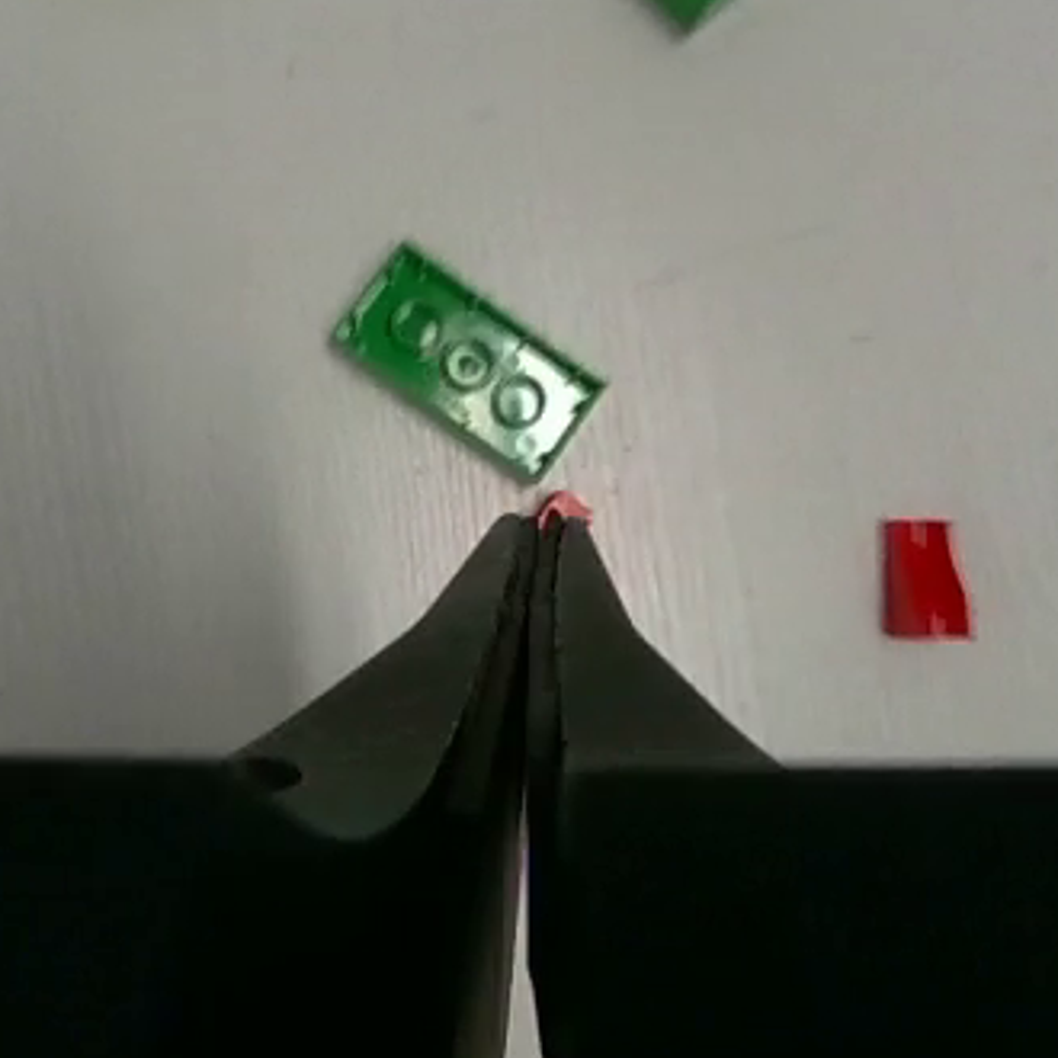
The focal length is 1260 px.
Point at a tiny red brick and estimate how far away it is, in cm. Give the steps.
Location: (924, 581)
Edges: (928, 520), (928, 636)
Size in pixels = 636 − 520 = 116 px
Physical size ≈ 3.1 cm
Distance = focal length × physical size / size in pixels = 1260 × 3.1 / 116 = 33.7 cm
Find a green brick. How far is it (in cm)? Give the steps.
Location: (453, 354)
Edges: (366, 291), (569, 436)
Size in pixels = √((569 − 366)² + (436 − 291)²) = 249 px
Physical size ≈ 6.4 cm
Distance = focal length × physical size / size in pixels = 1260 × 6.4 / 249 = 32.4 cm
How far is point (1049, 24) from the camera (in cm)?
38.0
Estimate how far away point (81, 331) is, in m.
0.313
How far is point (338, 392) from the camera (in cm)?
32.3
